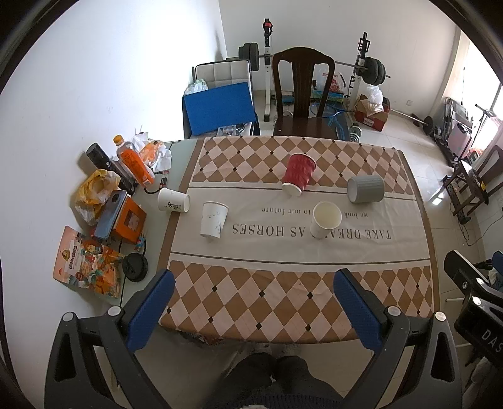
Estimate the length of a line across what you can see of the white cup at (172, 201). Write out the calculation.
Physical size ≈ 6.3 cm
Endpoints: (172, 211), (174, 190)
Size in the image = √((174 - 172)² + (211 - 190)²) = 21 px
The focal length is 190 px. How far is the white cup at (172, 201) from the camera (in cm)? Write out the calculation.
Distance from the camera = focal length × physical size / size in the image = 190 × 6.3 / 21 = 57.0 cm
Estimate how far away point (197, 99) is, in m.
1.07
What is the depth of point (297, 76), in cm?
103.2
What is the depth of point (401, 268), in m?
0.44
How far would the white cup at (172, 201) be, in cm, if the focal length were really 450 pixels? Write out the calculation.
Distance from the camera = focal length × physical size / size in the image = 450 × 6.3 / 21 = 135.0 cm
